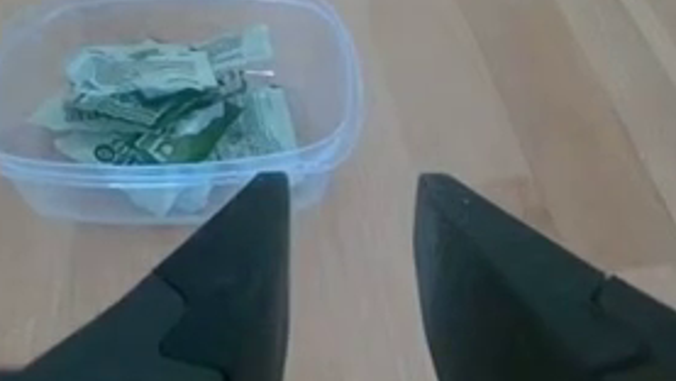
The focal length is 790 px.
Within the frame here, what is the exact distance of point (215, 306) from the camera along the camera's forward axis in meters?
0.069

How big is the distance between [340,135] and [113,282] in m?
0.101

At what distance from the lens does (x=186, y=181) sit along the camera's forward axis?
0.913ft

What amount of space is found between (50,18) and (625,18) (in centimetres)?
27.2

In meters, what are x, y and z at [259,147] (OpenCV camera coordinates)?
(-0.032, -0.017, 0.315)

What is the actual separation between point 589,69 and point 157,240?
8.25 inches

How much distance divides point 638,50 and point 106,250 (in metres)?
0.258

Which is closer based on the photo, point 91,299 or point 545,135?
point 91,299

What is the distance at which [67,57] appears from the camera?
33.4cm

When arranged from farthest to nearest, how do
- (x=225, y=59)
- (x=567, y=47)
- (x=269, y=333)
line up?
1. (x=567, y=47)
2. (x=225, y=59)
3. (x=269, y=333)

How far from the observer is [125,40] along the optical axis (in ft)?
1.115

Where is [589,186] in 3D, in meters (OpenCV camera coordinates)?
(0.101, -0.002, 0.332)

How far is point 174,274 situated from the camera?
0.075 m

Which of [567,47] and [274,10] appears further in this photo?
[567,47]

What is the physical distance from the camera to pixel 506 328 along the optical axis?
7.7 centimetres

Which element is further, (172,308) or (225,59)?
(225,59)

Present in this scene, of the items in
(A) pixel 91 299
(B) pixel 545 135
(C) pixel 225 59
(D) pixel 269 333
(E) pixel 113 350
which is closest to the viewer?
(E) pixel 113 350

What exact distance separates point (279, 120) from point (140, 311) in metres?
0.260

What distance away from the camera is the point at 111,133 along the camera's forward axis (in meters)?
0.316

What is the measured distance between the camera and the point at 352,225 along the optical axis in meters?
0.315

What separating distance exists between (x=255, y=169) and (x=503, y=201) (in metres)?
0.106

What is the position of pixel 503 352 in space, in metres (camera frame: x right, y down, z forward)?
(0.015, 0.015, 0.078)

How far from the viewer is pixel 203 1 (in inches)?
12.99
